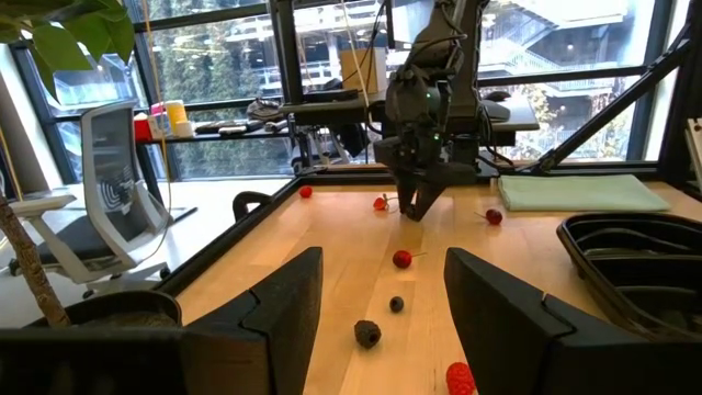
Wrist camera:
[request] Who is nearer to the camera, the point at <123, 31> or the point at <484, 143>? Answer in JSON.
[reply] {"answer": "point at <123, 31>"}
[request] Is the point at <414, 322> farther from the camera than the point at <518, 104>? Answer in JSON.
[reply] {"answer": false}
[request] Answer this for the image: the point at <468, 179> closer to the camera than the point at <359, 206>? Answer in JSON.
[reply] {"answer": true}
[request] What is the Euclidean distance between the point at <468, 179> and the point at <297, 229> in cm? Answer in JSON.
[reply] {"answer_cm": 29.9}
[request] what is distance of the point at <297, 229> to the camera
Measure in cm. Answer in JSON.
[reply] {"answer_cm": 62.7}
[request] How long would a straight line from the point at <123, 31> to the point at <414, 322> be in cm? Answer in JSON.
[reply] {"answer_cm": 35.2}
